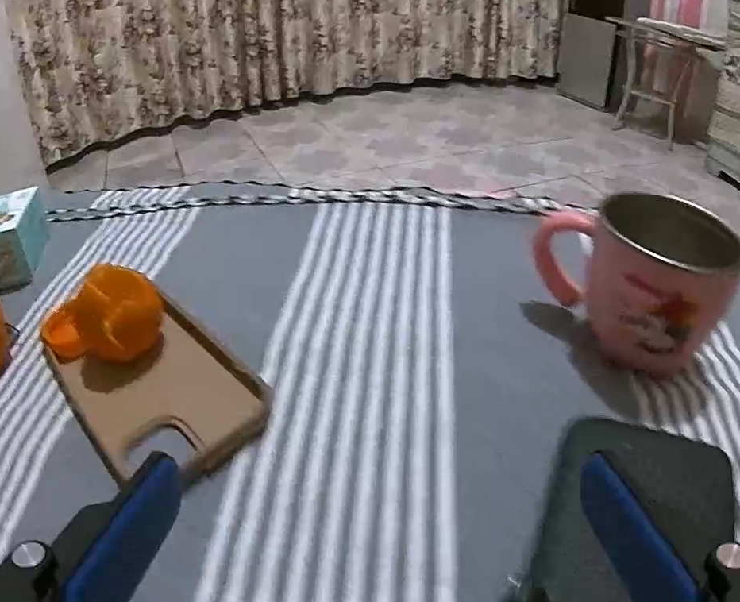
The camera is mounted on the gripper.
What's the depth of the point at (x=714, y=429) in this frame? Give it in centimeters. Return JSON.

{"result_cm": 18.1}

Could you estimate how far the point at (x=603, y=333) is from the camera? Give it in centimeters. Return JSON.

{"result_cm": 21.2}

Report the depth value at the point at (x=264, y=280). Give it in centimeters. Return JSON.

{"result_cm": 27.6}

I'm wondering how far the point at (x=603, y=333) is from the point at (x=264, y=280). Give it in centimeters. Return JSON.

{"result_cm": 18.4}

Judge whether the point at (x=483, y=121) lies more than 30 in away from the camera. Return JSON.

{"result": true}

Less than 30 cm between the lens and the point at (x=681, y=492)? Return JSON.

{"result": true}

